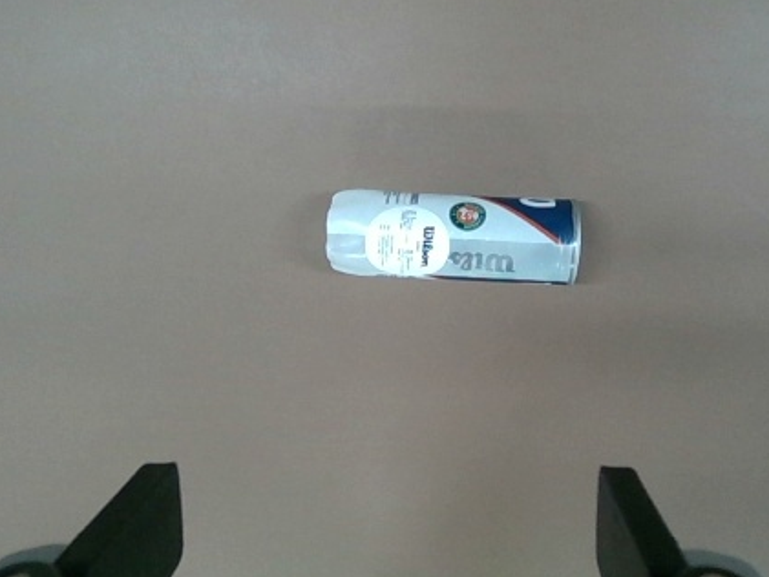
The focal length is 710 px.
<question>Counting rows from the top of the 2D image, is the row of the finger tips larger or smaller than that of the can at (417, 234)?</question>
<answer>Larger</answer>
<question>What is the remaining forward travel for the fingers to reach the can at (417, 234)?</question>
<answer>16.4 in</answer>
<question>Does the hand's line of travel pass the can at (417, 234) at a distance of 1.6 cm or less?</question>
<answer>No</answer>
